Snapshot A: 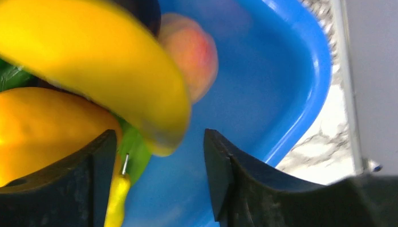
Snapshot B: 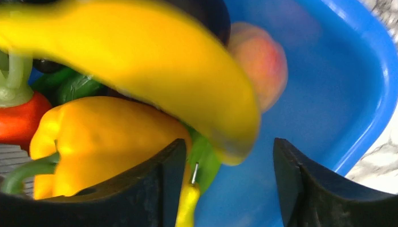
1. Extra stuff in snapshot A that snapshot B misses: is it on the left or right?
right
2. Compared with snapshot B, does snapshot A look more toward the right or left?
right
